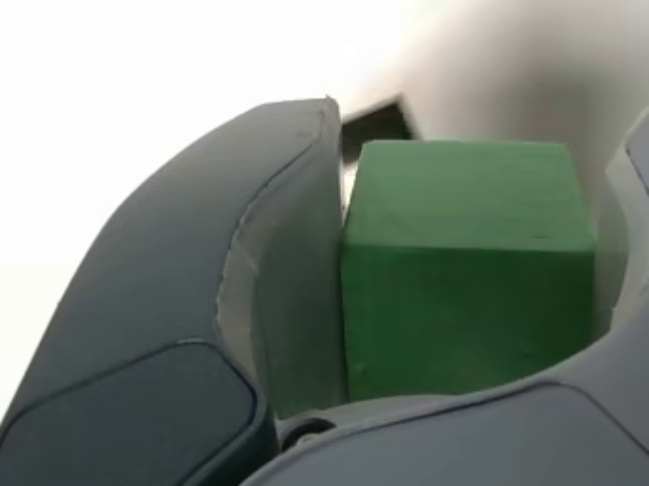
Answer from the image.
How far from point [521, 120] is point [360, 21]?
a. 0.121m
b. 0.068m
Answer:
b
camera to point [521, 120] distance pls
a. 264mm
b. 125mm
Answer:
a
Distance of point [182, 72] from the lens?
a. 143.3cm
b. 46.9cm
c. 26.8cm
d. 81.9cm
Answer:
c
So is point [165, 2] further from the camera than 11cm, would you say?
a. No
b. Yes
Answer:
b
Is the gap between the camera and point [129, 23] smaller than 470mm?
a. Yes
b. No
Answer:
a
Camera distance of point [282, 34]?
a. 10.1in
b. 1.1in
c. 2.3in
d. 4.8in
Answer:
a
